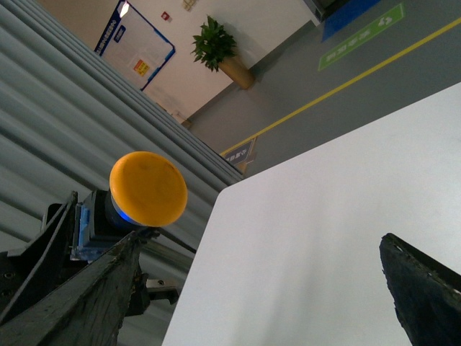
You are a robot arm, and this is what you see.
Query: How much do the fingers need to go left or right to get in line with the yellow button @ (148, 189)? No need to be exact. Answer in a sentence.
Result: To be in line with the yellow button @ (148, 189), the fingertips should slide 5 cm to the left.
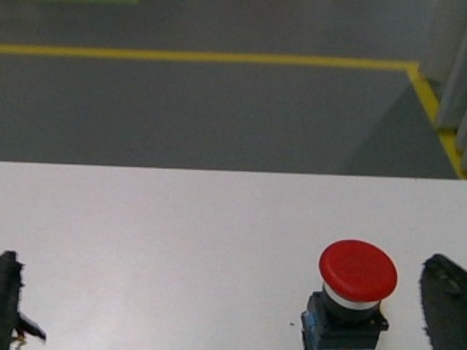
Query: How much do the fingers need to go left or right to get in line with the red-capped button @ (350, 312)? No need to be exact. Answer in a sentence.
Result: To be in line with the red-capped button @ (350, 312), the fingertips should slide 8 cm to the right.
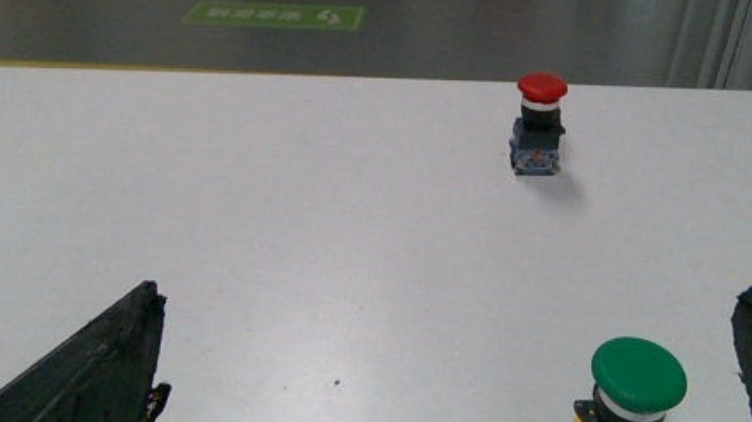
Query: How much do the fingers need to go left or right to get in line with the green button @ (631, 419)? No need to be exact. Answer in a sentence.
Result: To be in line with the green button @ (631, 419), the fingertips should slide 9 cm to the right.
